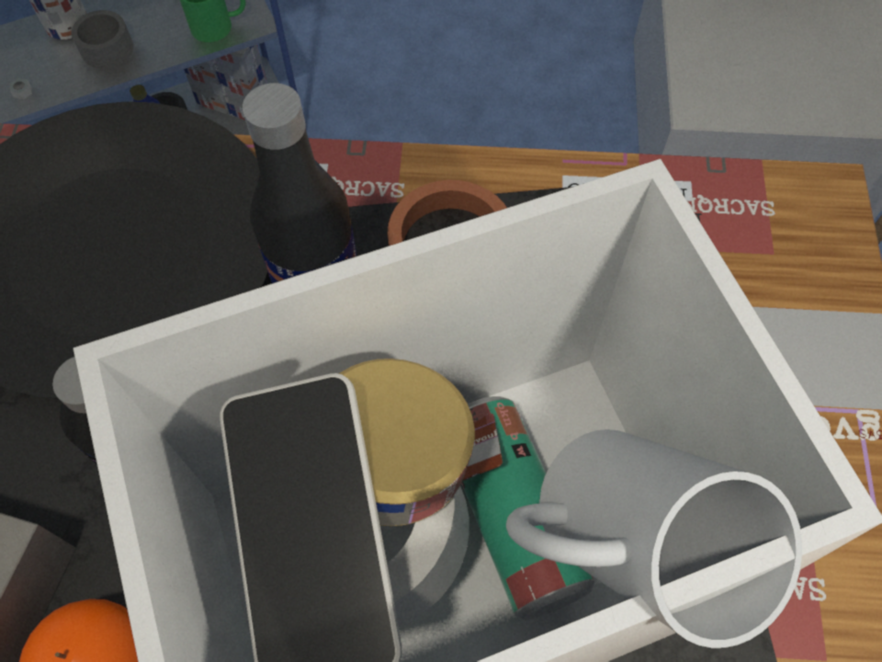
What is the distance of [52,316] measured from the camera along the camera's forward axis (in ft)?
2.129

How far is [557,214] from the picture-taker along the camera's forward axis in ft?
1.425

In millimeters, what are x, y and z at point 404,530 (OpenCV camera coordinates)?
(-24, 132, 576)

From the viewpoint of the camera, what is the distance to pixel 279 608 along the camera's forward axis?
403 millimetres

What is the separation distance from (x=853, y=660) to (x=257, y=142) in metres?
0.474

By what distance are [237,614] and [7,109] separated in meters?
1.346

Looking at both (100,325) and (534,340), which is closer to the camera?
(534,340)

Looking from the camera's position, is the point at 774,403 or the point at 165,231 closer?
the point at 774,403

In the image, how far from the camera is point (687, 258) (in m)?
0.430

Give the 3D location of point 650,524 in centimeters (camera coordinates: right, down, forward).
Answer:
(8.1, 7.5, 33.6)

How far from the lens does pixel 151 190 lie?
70.1 centimetres

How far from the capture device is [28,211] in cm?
69.2

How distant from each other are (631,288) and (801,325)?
0.209 m

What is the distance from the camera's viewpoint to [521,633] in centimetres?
54.6

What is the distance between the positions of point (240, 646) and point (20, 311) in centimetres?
31.8

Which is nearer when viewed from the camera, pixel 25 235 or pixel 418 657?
pixel 418 657

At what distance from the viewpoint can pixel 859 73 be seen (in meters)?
1.626
